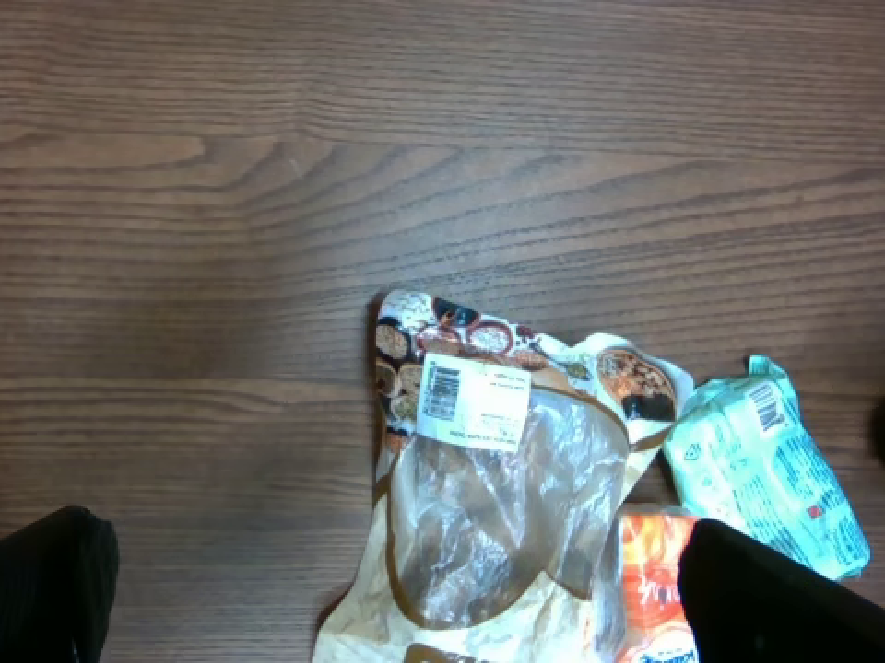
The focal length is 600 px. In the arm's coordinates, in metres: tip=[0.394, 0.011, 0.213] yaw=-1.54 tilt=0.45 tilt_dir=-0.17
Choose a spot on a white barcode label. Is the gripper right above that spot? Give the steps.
White barcode label: pixel (474, 393)
Spot straight below the gripper: (351, 391)
Gap right in the picture: about 0.054 m
Gap up in the picture: about 0.004 m
Picture right, in the arm's axes = (cos(yaw), sin(yaw)) = (cos(-1.54), sin(-1.54)) = (0.031, -1.000)
Picture up, in the arm's axes = (-sin(yaw), cos(yaw)) = (1.000, 0.031)
Move = gap right * picture right + gap up * picture up = 0.054 * (0.031, -1.000) + 0.004 * (1.000, 0.031) = (0.006, -0.054) m
Target = tip + move = (0.394, 0.011) + (0.006, -0.054) = (0.400, -0.043) m
Length of the move = sqrt(0.006^2 + (-0.054)^2) = 0.054 m
Lined up (within 0.02 m)? 0.054 >= 0.02, so no
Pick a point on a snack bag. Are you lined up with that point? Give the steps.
Snack bag: pixel (753, 476)
Spot straight below the gripper: (351, 391)
Gap right in the picture: about 0.211 m
Gap up in the picture: about -0.043 m
Picture right, in the arm's axes = (cos(yaw), sin(yaw)) = (cos(-1.54), sin(-1.54)) = (0.031, -1.000)
Picture up, in the arm's axes = (-sin(yaw), cos(yaw)) = (1.000, 0.031)
Move = gap right * picture right + gap up * picture up = 0.211 * (0.031, -1.000) + (-0.043) * (1.000, 0.031) = (-0.036, -0.212) m
Target = tip + move = (0.394, 0.011) + (-0.036, -0.212) = (0.358, -0.201) m
Length of the move = sqrt((-0.036)^2 + (-0.212)^2) = 0.215 m
Lined up (within 0.02 m)? 0.215 >= 0.02, so no
